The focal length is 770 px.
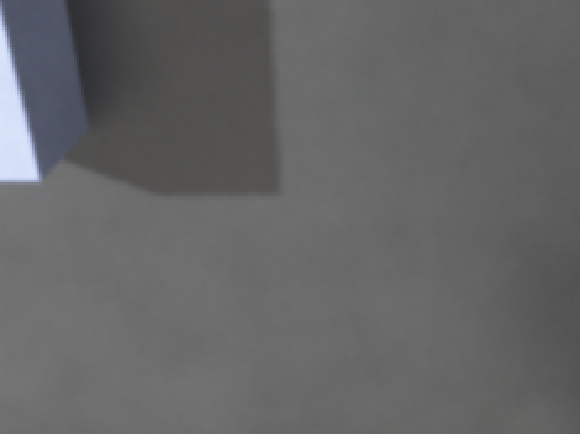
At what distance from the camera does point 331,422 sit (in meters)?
0.370

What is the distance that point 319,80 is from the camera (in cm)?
29.9

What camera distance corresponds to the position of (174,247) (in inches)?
13.19

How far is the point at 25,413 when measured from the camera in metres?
0.381

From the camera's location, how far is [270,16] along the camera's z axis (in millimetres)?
291

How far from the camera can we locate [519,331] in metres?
0.340

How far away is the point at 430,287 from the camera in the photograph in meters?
0.334

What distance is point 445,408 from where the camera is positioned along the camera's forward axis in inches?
14.24
